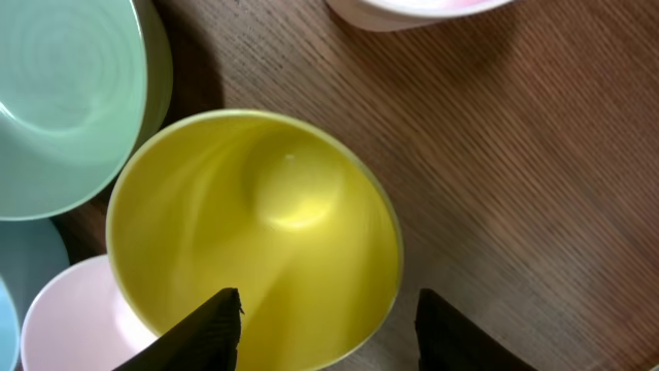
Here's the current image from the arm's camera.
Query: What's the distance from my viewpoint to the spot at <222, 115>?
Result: 8 centimetres.
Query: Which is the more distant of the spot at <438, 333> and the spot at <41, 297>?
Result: The spot at <41, 297>.
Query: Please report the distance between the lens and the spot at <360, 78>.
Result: 16 centimetres.
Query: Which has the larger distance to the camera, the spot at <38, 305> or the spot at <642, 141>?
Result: The spot at <642, 141>.
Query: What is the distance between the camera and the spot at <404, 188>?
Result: 17 centimetres.
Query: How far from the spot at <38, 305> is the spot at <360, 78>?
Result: 17 centimetres.
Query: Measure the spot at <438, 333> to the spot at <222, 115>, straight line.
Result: 7 centimetres.
